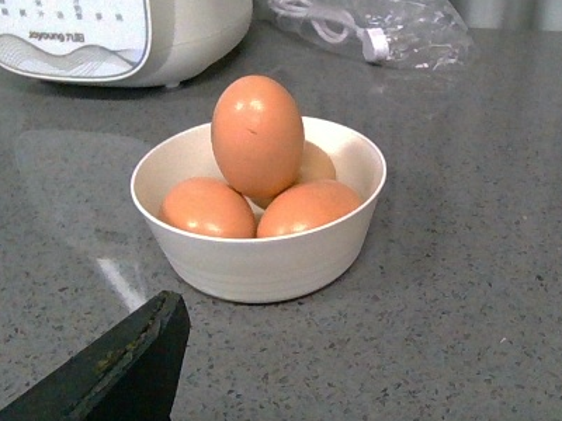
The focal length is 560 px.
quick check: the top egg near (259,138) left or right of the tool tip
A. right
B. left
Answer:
B
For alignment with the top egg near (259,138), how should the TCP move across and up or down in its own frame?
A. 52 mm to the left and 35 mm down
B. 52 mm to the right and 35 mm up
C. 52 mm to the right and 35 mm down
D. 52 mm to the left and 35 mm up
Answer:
A
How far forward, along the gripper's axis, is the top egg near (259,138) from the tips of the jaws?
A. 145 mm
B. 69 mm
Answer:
A
